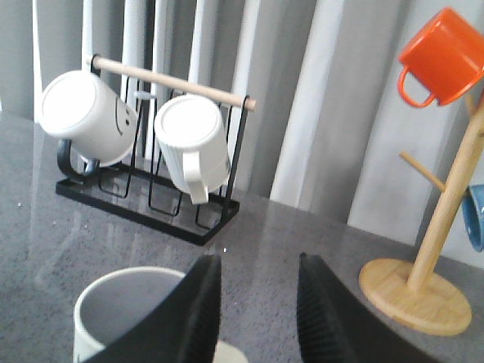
- How would you describe where the orange mug is, relative to the fingers, on all three gripper axes?
- Right: 18.0 cm, then up: 5.2 cm, then forward: 30.7 cm.
- What's the horizontal offset of the cup @ (190, 131) from the tool tip in this view?
- Left: 8.2 cm.
- What's the remaining forward stroke to the cup @ (190, 131)?
- 36.1 cm.
